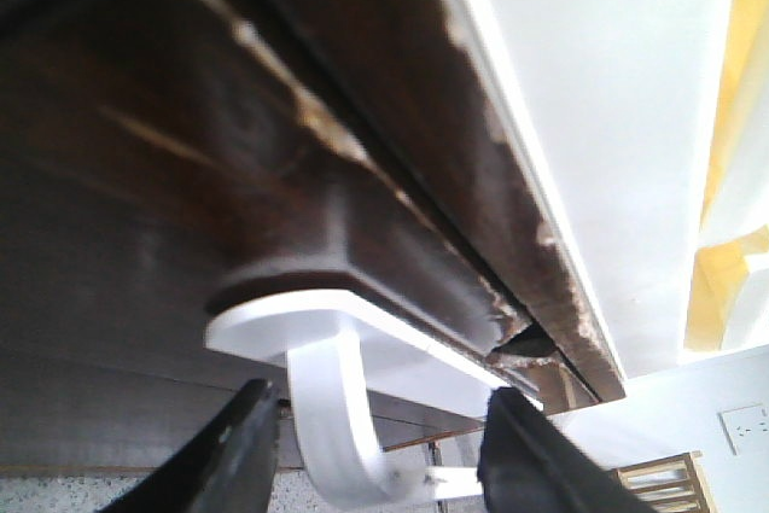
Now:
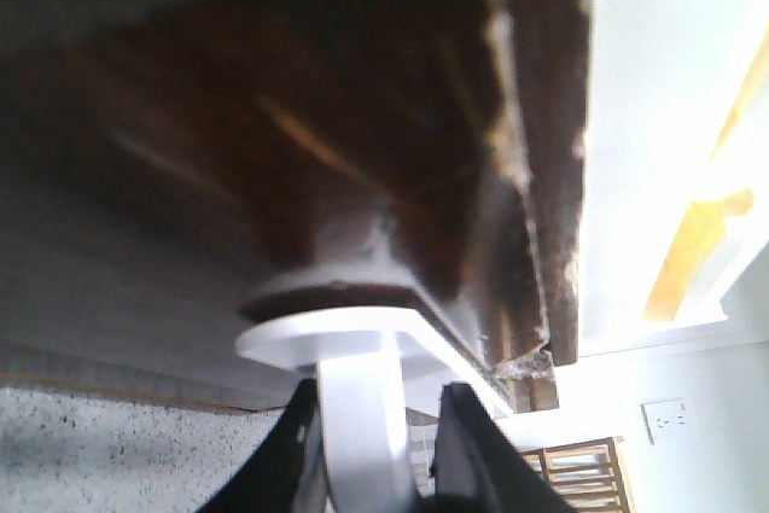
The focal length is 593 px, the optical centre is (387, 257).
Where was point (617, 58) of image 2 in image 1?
[574, 151]
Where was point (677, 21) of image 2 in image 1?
[627, 114]
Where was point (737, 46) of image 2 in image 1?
[700, 122]
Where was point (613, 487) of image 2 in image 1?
[697, 504]
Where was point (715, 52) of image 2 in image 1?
[678, 131]
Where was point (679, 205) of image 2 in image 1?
[688, 254]
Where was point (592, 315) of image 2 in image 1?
[629, 353]
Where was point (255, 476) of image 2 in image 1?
on the gripper
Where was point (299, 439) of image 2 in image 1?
on the gripper
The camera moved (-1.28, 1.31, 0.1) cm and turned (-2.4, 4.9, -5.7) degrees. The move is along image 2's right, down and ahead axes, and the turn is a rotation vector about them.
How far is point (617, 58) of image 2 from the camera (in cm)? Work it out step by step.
Same point in image 1: (574, 151)
Lens distortion: small
Corrected for the turn = (574, 151) rotated by (2.4, -4.9, 5.7) degrees = (531, 144)
Shift in x = 531 - 617 = -86 px
Pixels from centre = 531 - 387 = 144 px
Depth = (focal length * move right - pixels from centre * move ahead) / shift = (593 * (-1.28) - 144 * 0.1) / (-86) = (-759.04 - 14.4) / (-86) = -773.44 / (-86) = 9.0 cm
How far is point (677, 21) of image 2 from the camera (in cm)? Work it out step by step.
Same point in image 1: (627, 114)
Lens distortion: small
Corrected for the turn = (627, 114) rotated by (2.4, -4.9, 5.7) degrees = (586, 114)
Shift in y = 114 - 21 = 93 px
Pixels from centre = 114 - 257 = -143 px
Depth = (focal length * move down - pixels from centre * move ahead) / shift = (593 * 1.31 - (-143) * 0.1) / 93 = (776.83 - (-14.3)) / 93 = 791.13 / 93 = 8.5 cm
